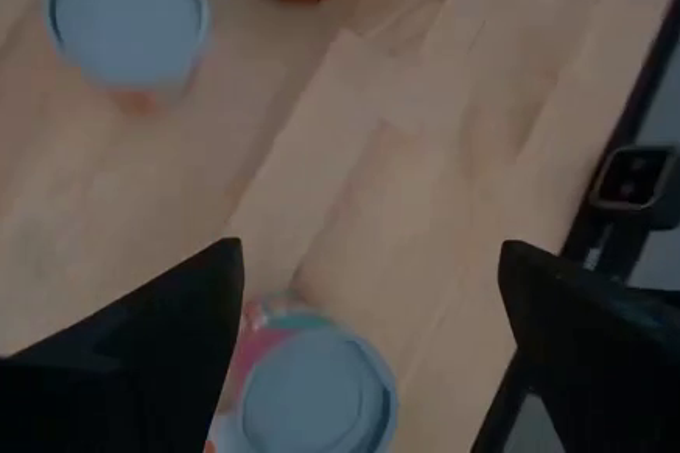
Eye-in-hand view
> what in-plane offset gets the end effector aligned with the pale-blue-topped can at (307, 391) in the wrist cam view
left: 2.0 centimetres and down: 9.1 centimetres
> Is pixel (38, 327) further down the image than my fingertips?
yes
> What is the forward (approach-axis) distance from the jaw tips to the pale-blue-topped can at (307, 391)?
about 6.0 centimetres
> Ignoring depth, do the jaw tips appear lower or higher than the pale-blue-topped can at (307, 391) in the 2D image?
higher
